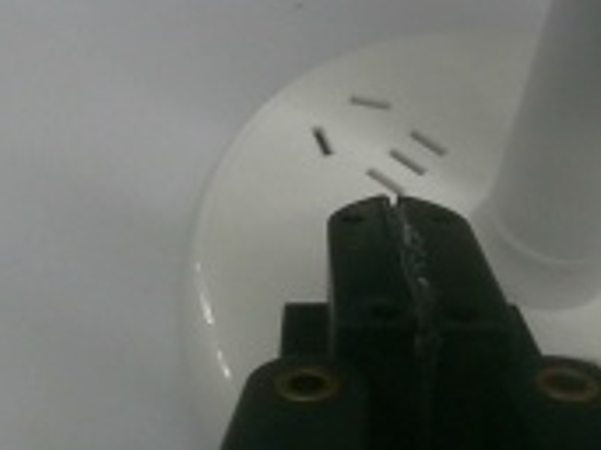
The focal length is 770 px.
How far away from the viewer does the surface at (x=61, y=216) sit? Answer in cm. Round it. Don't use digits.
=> seventeen centimetres
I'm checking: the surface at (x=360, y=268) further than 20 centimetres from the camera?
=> no
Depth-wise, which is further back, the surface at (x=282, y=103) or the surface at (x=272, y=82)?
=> the surface at (x=272, y=82)
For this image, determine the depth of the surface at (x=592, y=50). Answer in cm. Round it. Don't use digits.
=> nine centimetres
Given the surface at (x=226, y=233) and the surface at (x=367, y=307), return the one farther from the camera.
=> the surface at (x=226, y=233)
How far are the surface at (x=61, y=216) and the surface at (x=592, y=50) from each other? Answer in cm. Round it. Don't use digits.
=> twelve centimetres
